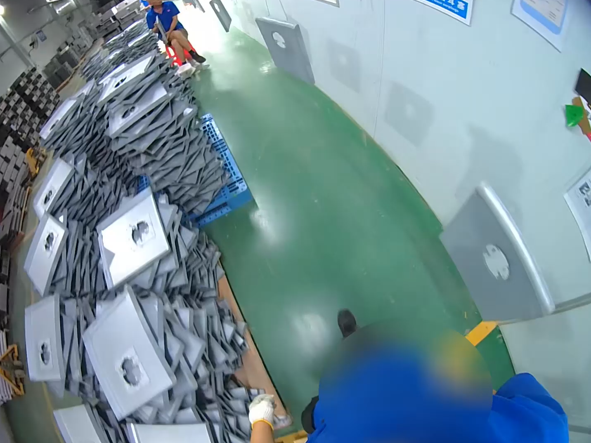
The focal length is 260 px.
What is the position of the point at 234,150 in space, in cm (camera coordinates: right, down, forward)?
(-46.9, -56.0, 190.8)

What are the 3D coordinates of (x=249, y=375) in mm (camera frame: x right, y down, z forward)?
(-226, 800, 1139)

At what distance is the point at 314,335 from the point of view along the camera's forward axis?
121.2 cm

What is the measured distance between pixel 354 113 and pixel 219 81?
139.6 cm

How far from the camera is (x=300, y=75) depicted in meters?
1.052

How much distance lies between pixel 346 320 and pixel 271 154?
1230mm

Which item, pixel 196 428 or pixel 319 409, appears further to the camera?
pixel 319 409

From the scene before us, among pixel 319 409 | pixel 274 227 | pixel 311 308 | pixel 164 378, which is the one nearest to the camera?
pixel 164 378

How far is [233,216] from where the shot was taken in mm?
1659

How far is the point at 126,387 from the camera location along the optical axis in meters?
0.521

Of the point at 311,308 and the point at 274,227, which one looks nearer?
the point at 311,308

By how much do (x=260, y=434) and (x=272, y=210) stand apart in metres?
1.339

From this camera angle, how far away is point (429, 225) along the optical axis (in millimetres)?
1461

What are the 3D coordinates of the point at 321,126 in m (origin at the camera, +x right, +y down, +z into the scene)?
(0.201, -0.702, 1.782)

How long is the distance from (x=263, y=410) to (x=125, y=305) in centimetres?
51.5

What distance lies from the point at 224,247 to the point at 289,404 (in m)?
1.036

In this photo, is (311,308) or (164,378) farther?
(311,308)

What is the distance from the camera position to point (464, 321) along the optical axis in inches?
45.40

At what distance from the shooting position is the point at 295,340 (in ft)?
4.049

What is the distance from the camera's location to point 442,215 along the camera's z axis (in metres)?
1.320

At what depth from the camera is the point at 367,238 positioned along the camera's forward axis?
152.2 cm

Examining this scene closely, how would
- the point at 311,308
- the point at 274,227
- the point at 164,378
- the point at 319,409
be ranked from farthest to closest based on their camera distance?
the point at 274,227, the point at 311,308, the point at 319,409, the point at 164,378

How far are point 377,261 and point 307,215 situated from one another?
514mm
